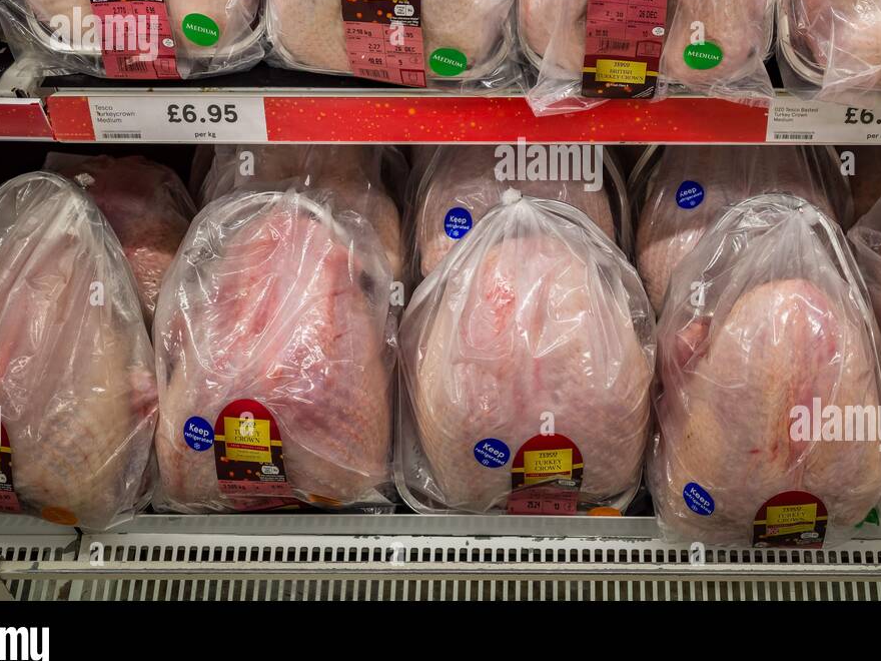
Measured along its longest side, the white price ticket at (x=179, y=118) is about 13 cm.
Measured from the camera, the packaged turkey in plastic bag at (x=770, y=384) is 104 cm away.
The distance from the camera to the white price ticket at (x=179, y=118) comes out to 105 cm.
